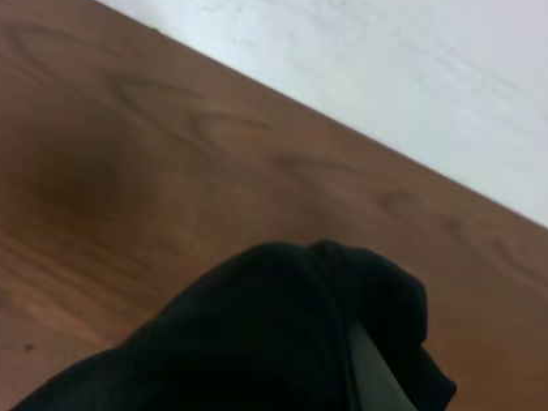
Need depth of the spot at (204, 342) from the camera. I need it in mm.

about 88mm

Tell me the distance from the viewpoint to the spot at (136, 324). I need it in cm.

about 34.8cm

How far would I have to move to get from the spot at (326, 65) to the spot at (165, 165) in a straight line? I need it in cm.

about 21.8cm

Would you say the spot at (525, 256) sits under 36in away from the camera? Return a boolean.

true

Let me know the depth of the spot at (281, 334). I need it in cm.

about 8.9cm

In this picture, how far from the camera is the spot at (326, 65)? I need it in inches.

about 19.4in

